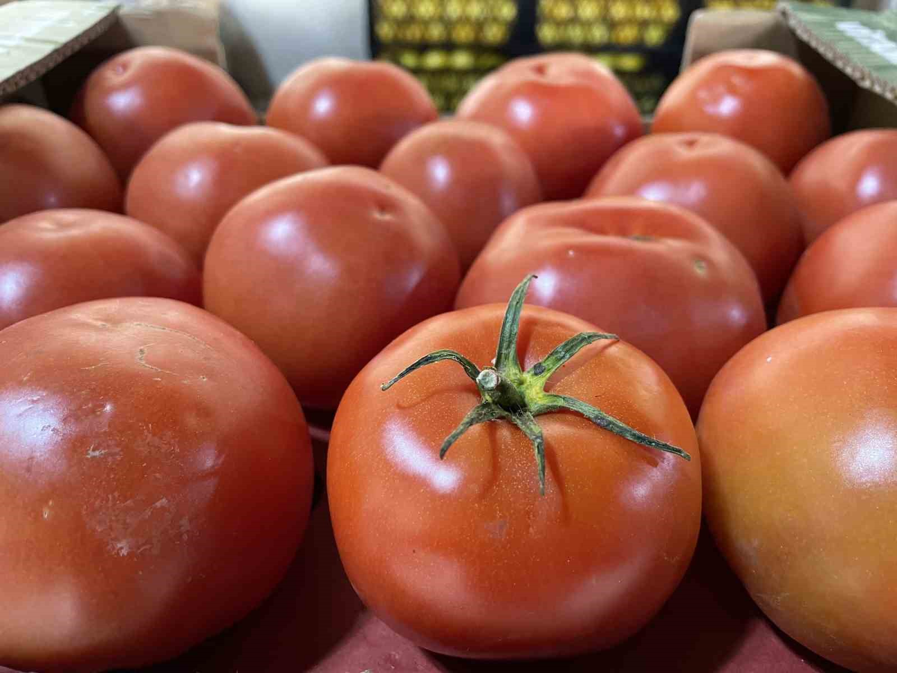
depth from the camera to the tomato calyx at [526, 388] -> about 225 mm
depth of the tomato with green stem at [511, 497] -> about 213 mm
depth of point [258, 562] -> about 242 mm
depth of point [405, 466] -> about 220 mm
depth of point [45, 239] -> about 298 mm
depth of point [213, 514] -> about 229 mm
